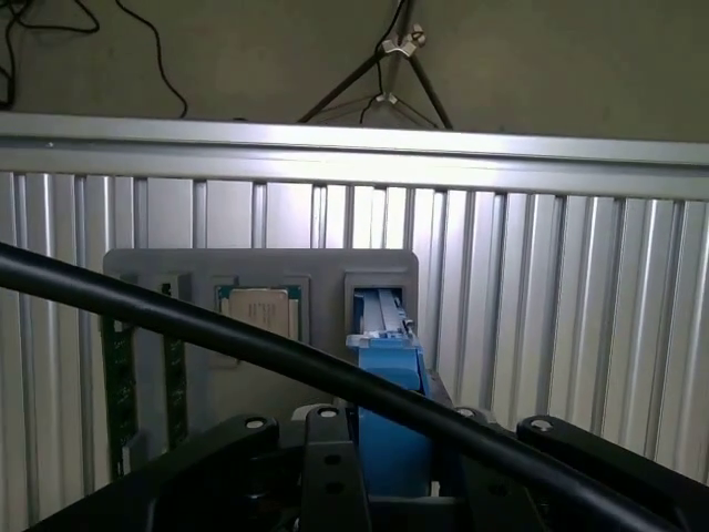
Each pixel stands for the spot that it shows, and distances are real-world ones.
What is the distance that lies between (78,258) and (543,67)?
1.210m

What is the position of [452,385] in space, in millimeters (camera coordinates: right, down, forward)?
(68, 79, 302)

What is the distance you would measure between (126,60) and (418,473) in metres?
1.282

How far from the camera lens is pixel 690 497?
0.078 m

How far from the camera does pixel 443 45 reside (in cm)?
113.3

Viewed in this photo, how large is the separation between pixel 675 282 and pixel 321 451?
30.9 cm

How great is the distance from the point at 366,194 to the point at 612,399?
224 millimetres

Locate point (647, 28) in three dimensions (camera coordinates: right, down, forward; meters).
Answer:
(0.772, -0.638, 1.134)

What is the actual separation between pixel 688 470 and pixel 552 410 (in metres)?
0.110

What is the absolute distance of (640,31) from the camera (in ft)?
3.724

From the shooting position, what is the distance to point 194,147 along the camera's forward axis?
28.6 centimetres

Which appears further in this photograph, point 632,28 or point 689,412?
point 632,28

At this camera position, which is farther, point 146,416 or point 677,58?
point 677,58

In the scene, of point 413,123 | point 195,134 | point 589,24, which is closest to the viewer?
point 195,134

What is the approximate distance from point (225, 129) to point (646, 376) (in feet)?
1.095

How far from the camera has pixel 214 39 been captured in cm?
109.8

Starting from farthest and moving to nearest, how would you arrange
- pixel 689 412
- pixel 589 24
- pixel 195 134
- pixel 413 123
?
pixel 589 24
pixel 413 123
pixel 689 412
pixel 195 134

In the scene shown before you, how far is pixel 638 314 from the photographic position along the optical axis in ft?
0.979

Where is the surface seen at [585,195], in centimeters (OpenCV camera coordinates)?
(15.6, -5.1, 29.1)

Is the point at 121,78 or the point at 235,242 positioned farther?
the point at 121,78

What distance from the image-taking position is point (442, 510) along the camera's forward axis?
3.18 inches

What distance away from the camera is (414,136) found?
0.285 metres

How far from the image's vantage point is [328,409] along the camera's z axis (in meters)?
0.117
